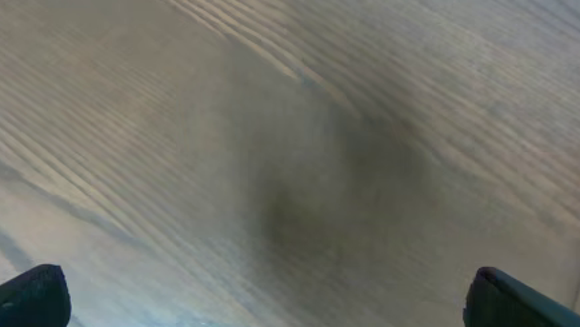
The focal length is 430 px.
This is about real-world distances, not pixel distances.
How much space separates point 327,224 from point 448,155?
0.12 metres

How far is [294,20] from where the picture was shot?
0.39 metres

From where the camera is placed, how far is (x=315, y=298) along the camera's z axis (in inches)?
12.47

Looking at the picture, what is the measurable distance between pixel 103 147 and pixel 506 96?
0.35 m

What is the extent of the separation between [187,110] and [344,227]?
0.515 feet

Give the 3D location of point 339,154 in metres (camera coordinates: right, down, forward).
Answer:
(0.039, -0.008, 0.355)

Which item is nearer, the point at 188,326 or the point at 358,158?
the point at 188,326

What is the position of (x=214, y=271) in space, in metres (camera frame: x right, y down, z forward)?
(-0.055, 0.077, 0.313)

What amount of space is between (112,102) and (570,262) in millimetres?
382

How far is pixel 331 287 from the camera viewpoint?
1.052ft

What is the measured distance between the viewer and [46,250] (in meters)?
0.30

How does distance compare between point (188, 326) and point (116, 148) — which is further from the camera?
point (116, 148)

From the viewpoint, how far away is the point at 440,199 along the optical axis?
0.35 metres

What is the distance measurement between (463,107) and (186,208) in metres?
0.25

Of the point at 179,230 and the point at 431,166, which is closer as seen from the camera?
the point at 179,230

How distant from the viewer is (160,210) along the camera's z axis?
0.32 meters

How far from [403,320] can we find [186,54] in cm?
27.3

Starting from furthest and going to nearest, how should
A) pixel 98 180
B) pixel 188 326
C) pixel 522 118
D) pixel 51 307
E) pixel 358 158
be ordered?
pixel 522 118 > pixel 358 158 > pixel 98 180 > pixel 188 326 > pixel 51 307

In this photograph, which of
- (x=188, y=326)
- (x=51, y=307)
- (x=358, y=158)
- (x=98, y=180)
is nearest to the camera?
(x=51, y=307)

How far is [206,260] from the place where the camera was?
1.034 feet

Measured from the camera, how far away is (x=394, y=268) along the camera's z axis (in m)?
0.33

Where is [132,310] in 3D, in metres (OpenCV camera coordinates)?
(-0.109, 0.101, 0.298)

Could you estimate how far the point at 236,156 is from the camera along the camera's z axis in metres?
0.34
